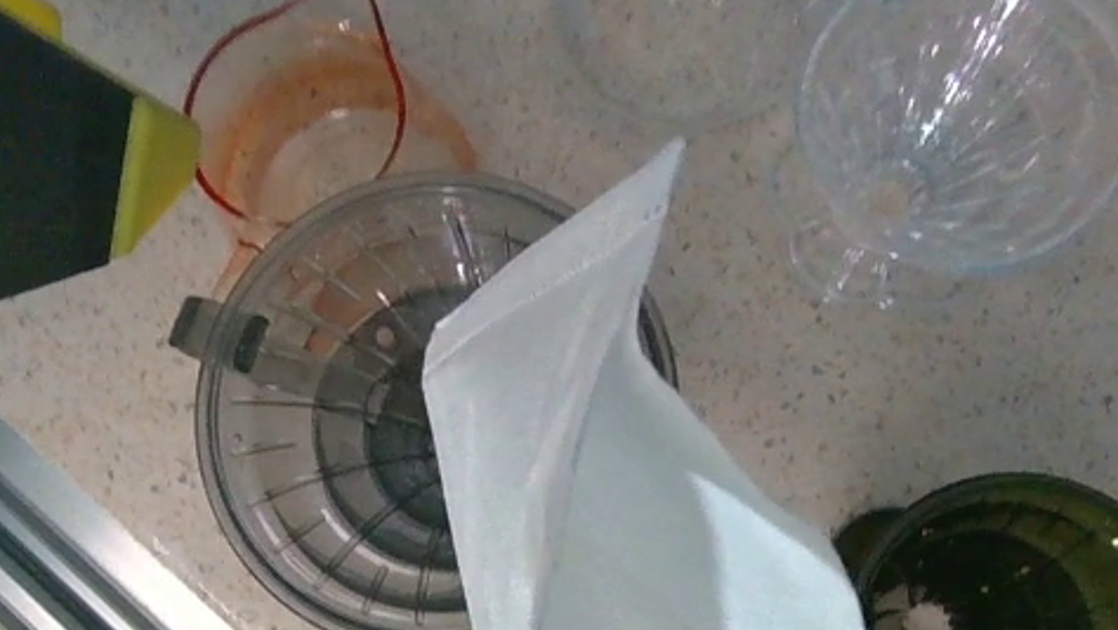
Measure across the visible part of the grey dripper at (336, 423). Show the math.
True size ≈ 9.8 cm
Edges: (295, 608), (392, 176)
Size in the image = √((392 − 295)² + (608 − 176)²) = 443 px
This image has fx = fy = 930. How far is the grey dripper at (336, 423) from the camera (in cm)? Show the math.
Depth = focal length × true size ÷ size in the image = 930 × 9.8 ÷ 443 = 20.6 cm
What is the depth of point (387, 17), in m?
0.393
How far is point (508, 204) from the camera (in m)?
0.204
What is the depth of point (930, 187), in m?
0.354
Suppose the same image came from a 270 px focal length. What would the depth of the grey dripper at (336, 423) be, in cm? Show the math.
Depth = focal length × true size ÷ size in the image = 270 × 9.8 ÷ 443 = 6.0 cm
